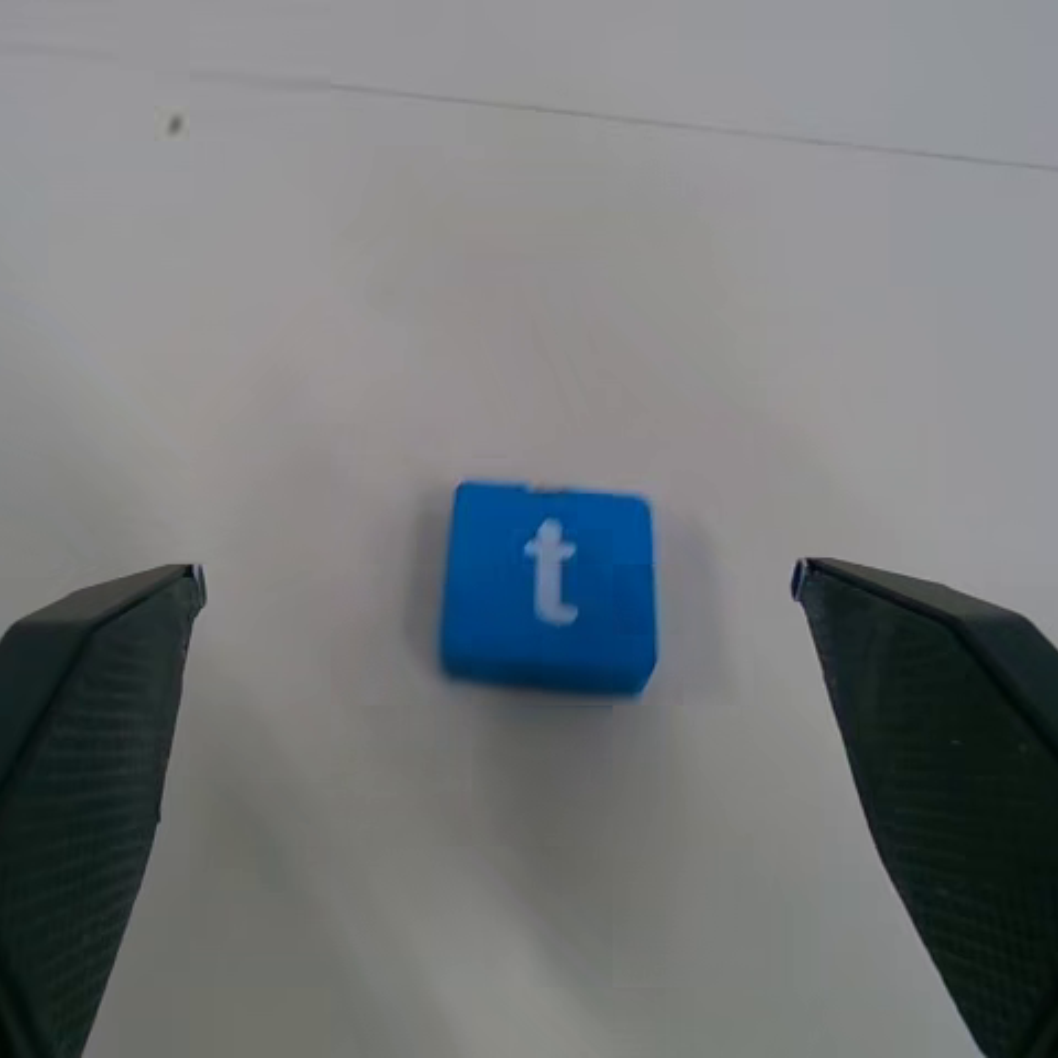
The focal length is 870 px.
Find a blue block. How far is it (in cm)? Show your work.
Position in the image: (547, 596)
Edge pixels: (445, 579), (654, 598)
Apparent size = sqrt((654 - 445)^2 + (598 - 579)^2) = 210 px
Physical size: about 3.2 cm
Depth = focal length * physical size / apparent size = 870 * 3.2 / 210 = 13.3 cm
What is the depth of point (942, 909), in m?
0.074
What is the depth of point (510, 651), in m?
0.127
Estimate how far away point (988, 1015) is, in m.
0.068
